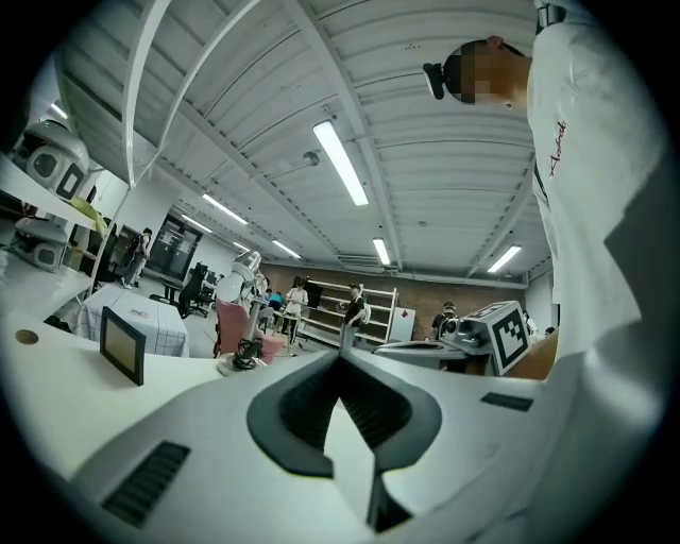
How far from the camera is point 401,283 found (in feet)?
14.594

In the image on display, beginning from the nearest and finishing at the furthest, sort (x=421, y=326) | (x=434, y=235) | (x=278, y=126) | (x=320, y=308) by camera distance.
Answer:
(x=278, y=126) → (x=434, y=235) → (x=421, y=326) → (x=320, y=308)

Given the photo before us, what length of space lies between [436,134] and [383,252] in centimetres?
244.6

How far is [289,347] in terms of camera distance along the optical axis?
3.080 m

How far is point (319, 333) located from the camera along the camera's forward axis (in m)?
4.472

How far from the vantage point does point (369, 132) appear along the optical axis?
1.360 m

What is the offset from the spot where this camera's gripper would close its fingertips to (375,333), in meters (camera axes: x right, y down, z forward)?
(0.995, 1.670, 3.956)

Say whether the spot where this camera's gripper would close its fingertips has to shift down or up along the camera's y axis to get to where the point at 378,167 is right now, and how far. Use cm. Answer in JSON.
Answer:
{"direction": "up", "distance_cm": 127.2}

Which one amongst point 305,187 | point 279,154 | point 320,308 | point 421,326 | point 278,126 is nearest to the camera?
point 278,126

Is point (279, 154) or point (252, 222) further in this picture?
point (252, 222)

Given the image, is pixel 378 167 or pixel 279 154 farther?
pixel 279 154

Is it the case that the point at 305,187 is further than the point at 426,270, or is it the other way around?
the point at 426,270

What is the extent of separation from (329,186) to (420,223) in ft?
5.697

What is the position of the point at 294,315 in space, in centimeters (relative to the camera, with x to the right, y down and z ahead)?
(-93.2, 99.2, 330.6)

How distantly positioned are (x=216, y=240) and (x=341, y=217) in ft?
13.378

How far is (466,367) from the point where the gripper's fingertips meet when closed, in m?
0.154

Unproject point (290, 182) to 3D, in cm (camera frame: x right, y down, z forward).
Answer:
(-81.7, -149.6, 249.8)

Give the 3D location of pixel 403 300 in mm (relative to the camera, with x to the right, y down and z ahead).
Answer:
(1823, 875, 4263)

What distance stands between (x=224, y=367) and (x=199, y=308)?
164.37 inches

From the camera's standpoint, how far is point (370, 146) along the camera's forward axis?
141.1cm

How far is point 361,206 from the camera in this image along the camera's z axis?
271.5cm

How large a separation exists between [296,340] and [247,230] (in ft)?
11.541

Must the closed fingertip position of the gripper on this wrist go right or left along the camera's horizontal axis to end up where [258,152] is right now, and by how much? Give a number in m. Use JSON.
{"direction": "left", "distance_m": 1.200}

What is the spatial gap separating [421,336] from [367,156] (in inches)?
165.17

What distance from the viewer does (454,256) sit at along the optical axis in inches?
132.49

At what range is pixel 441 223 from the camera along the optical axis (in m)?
2.502

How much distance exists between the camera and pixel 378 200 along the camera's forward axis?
2.162 m
